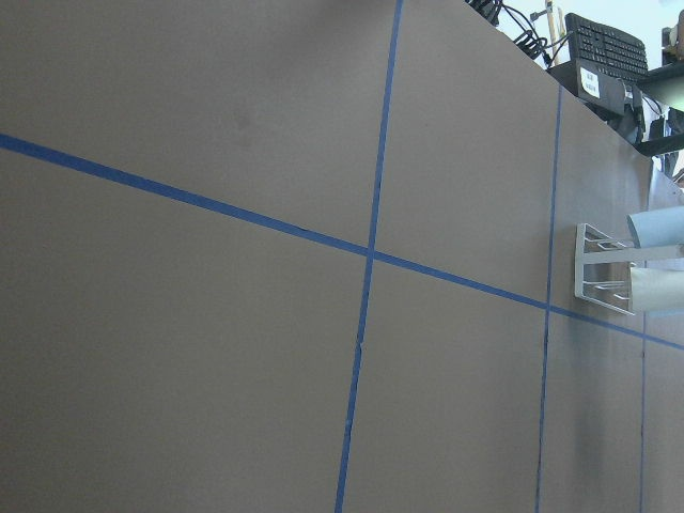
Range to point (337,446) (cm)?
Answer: 51.6cm
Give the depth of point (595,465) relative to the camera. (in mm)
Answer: 876mm
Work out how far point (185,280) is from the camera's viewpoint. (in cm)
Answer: 42.5cm
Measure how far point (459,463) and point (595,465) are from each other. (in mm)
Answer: 395mm
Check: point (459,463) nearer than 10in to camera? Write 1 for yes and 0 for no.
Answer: 0
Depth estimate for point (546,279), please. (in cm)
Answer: 80.8cm
